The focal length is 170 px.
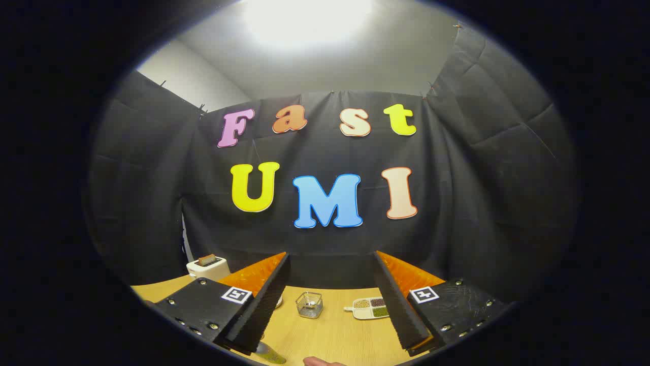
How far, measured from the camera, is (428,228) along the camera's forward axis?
0.70 m

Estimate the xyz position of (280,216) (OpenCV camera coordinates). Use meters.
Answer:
(-0.244, 0.155, 0.794)

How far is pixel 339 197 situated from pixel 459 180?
0.60m

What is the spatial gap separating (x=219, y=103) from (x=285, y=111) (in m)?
1.58

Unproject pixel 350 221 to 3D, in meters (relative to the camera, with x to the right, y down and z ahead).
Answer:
(0.097, 0.168, 0.754)

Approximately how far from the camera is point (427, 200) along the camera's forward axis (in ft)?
2.38

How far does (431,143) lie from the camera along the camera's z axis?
75.5cm

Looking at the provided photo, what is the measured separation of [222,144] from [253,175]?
1.384 ft

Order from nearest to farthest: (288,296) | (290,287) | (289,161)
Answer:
(288,296)
(290,287)
(289,161)

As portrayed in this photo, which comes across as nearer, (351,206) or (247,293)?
(247,293)

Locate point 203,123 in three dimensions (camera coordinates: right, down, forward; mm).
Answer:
(-1098, -662, 1021)

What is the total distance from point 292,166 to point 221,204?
0.52 meters

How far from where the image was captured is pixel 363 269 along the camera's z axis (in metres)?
0.70

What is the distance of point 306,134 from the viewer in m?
0.87

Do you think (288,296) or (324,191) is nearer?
(288,296)

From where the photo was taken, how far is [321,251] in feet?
2.42

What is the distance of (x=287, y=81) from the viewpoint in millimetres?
1916

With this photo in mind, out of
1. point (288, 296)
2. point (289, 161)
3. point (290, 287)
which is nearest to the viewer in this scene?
point (288, 296)

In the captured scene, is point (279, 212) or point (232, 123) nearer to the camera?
point (279, 212)

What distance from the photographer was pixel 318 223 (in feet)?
2.52

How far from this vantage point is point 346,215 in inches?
29.98

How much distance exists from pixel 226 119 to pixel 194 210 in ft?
2.63

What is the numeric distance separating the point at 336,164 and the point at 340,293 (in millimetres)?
703
